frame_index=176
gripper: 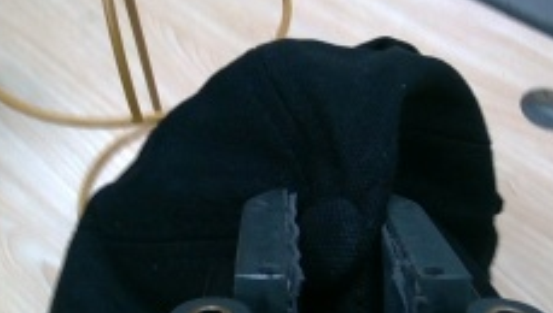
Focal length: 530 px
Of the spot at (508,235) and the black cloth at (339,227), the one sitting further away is the spot at (508,235).
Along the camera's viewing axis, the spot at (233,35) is 521 millimetres out.
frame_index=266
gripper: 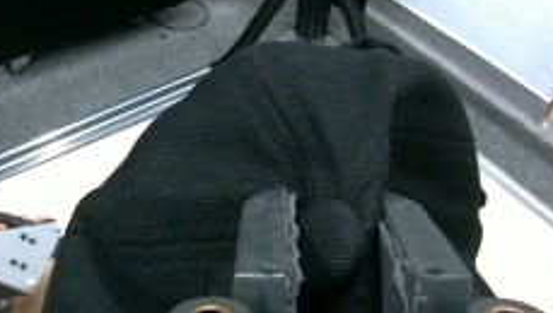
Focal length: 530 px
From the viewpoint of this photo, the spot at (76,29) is 1575 millimetres away.
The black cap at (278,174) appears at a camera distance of 123 millimetres.
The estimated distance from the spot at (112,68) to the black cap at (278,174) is 1666 millimetres.
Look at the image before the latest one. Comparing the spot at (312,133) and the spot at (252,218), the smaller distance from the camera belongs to the spot at (252,218).
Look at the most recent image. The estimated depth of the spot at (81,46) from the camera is 1748 millimetres.
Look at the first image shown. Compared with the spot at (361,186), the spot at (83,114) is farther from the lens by 351 millimetres.
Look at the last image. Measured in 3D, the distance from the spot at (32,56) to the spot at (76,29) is 236 millimetres.
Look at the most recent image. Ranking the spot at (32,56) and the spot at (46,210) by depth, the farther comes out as the spot at (32,56).
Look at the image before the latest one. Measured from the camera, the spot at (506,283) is 359 millimetres away.
